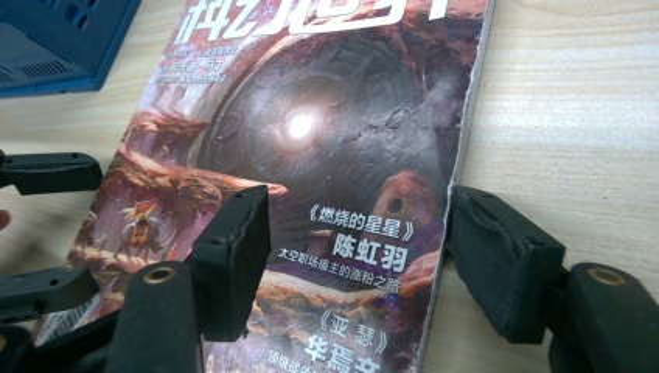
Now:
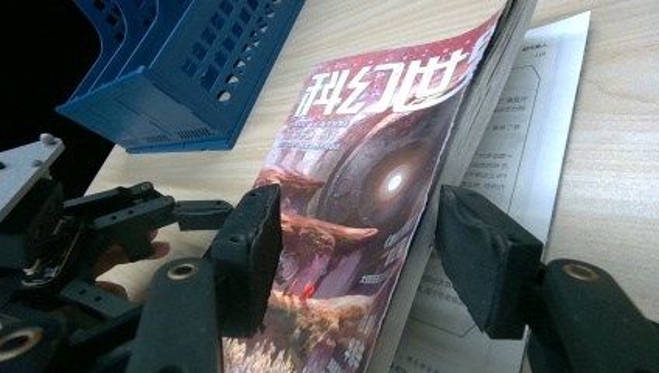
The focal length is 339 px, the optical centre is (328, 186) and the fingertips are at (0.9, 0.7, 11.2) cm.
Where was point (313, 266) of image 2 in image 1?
[195, 227]
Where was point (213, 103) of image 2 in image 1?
[61, 26]
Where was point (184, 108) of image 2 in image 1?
[14, 30]
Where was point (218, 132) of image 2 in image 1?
[77, 68]
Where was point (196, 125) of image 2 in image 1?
[41, 56]
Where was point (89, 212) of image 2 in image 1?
out of view
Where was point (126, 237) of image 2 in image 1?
out of view
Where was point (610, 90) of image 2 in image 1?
[526, 3]
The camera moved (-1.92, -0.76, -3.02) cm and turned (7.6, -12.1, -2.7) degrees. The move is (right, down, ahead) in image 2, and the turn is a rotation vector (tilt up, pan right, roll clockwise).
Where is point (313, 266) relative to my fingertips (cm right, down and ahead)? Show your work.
Same point in image 1: (195, 227)
Lens distortion: small
Corrected for the turn = (195, 227) rotated by (-7.6, 12.1, 2.7) degrees = (268, 265)
Shift in x = 268 - 313 = -45 px
Pixels from centre = 268 - 328 = -60 px
Depth = (focal length * move right - pixels from centre * move ahead) / shift = (339 * (-1.92) - (-60) * (-3.02)) / (-45) = (-650.88 - 181.2) / (-45) = -832.08 / (-45) = 18.5 cm
Right of the camera = (x - centre x) * depth / focal length = (313 - 328) * 18.5 / 339 = -0.8 cm
Down from the camera = (y - centre y) * depth / focal length = (266 - 186) * 18.5 / 339 = 4.4 cm
From the fingertips = (right, down, depth) - fingertips = (-0.8, 4.4, 18.5) - (0.9, 0.7, 11.2) = (-1.7, 3.7, 7.3) cm
Is that point where the fingertips would close? no
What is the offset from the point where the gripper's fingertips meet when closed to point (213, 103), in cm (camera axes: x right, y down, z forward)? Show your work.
Same point in image 1: (61, 26)
Lens distortion: small
Corrected for the turn = (61, 26) rotated by (-7.6, 12.1, 2.7) degrees = (176, 85)
Shift in x = 176 - 213 = -37 px
Pixels from centre = 176 - 328 = -152 px
Depth = (focal length * move right - pixels from centre * move ahead) / shift = (339 * (-1.92) - (-152) * (-3.02)) / (-37) = (-650.88 - 459.04) / (-37) = -1109.92 / (-37) = 30.0 cm
Right of the camera = (x - centre x) * depth / focal length = (213 - 328) * 30.0 / 339 = -10.2 cm
Down from the camera = (y - centre y) * depth / focal length = (103 - 186) * 30.0 / 339 = -7.3 cm
From the fingertips = (right, down, depth) - fingertips = (-10.2, -7.3, 30.0) - (0.9, 0.7, 11.2) = (-11.1, -8.0, 18.8) cm
Is that point where the fingertips would close? no
